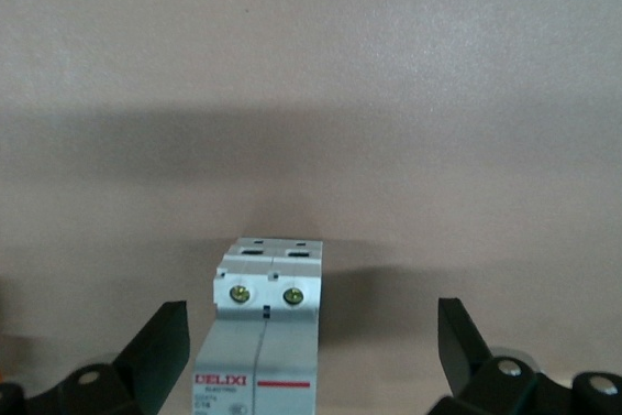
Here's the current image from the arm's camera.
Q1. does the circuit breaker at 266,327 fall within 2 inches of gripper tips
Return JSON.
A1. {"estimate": true}

